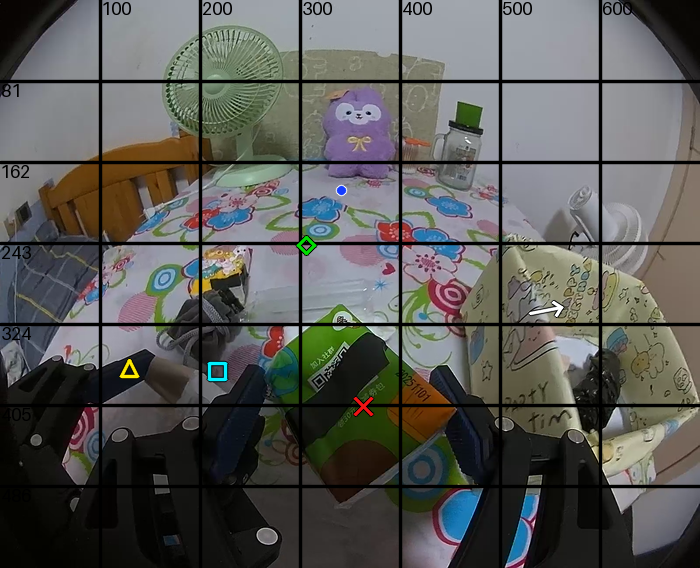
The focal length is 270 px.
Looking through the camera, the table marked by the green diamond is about 31.8 cm away.
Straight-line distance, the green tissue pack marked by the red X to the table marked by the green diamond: 25.6 cm.
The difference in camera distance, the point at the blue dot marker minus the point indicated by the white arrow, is 26.3 cm.
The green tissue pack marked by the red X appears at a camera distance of 9.1 cm.
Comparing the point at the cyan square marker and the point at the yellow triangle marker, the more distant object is the point at the cyan square marker.
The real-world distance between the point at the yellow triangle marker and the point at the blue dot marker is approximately 42.1 cm.
